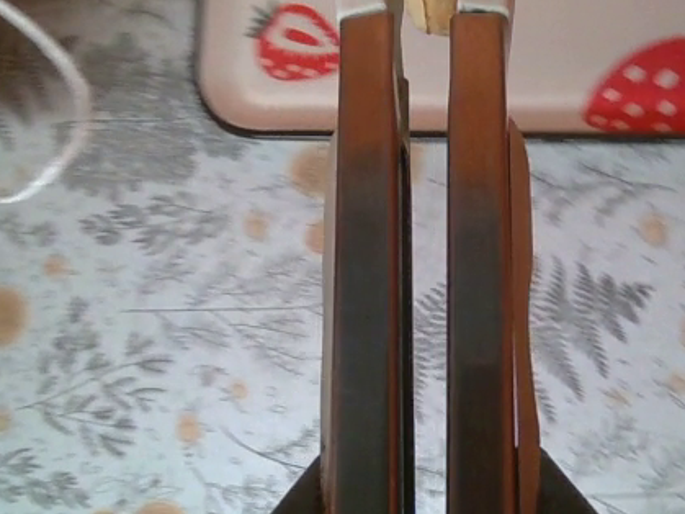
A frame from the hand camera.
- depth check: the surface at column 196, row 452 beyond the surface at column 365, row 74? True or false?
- True
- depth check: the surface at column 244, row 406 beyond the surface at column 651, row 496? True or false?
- True
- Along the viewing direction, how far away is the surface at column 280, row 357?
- I'd estimate 38.1 cm.
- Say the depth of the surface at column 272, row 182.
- The surface at column 272, row 182 sits about 38.8 cm away.
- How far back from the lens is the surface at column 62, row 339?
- Roughly 43.0 cm.
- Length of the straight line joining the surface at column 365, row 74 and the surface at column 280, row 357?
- Close to 30.6 cm.
